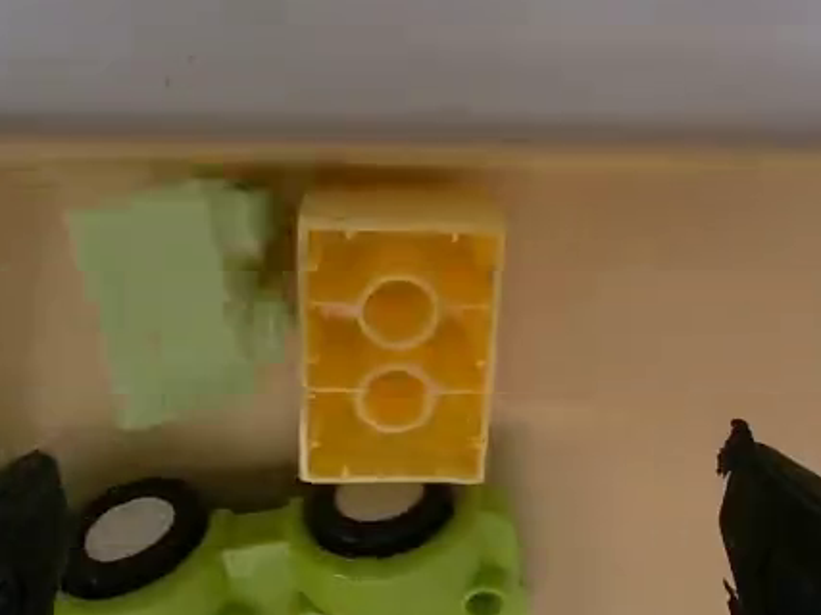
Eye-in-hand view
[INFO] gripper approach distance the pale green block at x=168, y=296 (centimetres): 3.9
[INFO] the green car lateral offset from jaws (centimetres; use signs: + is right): -1.4
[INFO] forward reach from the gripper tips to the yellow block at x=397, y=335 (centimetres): 3.3
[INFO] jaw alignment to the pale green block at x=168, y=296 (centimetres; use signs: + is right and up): -3.9, +0.4
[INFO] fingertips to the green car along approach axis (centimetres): 2.3
